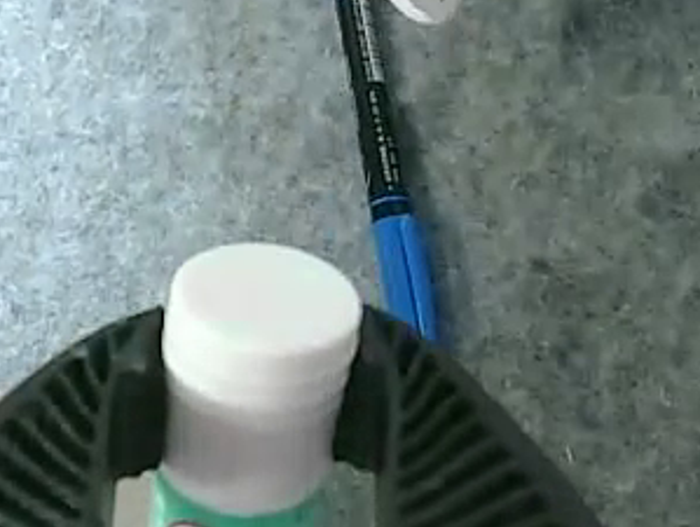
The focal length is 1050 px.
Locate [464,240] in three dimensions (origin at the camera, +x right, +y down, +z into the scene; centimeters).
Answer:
(3.0, -0.6, 28.0)

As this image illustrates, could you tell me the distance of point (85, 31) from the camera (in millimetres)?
356

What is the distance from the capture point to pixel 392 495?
0.337 ft

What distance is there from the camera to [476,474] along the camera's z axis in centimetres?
10.4

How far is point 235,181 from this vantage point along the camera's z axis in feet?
1.043

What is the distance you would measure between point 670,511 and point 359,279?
0.321 ft

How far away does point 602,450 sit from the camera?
0.254 meters

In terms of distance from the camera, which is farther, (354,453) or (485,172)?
(485,172)

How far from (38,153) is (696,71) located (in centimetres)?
21.5

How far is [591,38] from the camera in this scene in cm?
27.3

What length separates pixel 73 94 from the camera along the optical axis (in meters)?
0.354

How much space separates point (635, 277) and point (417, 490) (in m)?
0.168

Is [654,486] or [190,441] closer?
[190,441]

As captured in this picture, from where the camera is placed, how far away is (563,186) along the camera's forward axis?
0.885 ft

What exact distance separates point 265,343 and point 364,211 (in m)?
0.182

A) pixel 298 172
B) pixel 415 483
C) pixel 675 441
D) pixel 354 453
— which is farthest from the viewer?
pixel 298 172

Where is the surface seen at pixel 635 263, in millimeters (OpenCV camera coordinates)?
(69, 0, 258)

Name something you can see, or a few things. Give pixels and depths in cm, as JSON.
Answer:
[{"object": "green-and-white glue stick", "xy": [251, 418], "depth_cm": 11.7}]
